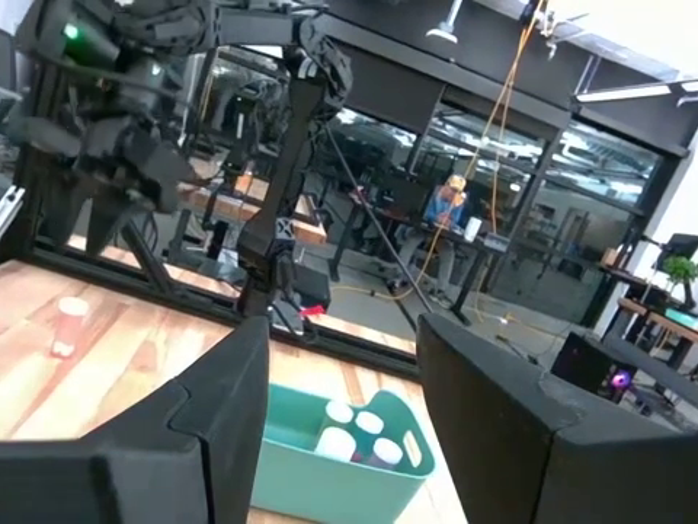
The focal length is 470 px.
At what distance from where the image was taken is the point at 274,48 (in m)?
0.616

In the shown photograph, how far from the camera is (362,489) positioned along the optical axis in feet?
1.253

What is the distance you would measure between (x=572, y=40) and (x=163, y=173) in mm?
4713

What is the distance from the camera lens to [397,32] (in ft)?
13.510

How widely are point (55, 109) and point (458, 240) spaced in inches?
145.02

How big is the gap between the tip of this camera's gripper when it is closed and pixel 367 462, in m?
0.391

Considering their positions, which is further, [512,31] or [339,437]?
[512,31]

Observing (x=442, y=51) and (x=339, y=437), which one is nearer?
(x=339, y=437)

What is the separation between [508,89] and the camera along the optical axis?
430.7cm

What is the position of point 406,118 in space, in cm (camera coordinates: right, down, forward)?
(50.7, -129.5, 432.0)

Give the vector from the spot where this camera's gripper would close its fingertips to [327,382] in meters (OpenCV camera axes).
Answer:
(-0.032, 0.147, 0.543)

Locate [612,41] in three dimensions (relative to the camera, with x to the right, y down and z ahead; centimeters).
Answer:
(213.3, -179.1, 398.8)

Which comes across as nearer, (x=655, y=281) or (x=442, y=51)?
(x=655, y=281)

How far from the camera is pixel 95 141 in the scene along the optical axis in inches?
15.87

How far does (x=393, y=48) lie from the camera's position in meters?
4.152

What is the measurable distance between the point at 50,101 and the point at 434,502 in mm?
680

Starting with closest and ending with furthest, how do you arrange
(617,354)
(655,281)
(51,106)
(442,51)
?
(51,106), (617,354), (655,281), (442,51)

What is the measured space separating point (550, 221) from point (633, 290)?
4.093 ft

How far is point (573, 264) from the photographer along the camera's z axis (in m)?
4.789

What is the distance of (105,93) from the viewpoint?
0.418 m

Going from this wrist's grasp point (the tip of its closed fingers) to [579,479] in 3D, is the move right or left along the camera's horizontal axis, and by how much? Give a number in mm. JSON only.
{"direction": "right", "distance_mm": 27}

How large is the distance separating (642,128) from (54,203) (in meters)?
5.255

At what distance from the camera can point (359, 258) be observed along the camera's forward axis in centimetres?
457.2

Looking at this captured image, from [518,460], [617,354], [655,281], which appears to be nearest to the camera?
[518,460]

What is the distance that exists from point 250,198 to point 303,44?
1278 millimetres

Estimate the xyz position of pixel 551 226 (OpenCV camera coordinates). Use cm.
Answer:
(192.6, -34.3, 469.0)

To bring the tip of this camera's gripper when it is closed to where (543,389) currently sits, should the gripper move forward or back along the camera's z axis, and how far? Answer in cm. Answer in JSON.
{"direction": "back", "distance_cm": 3.5}
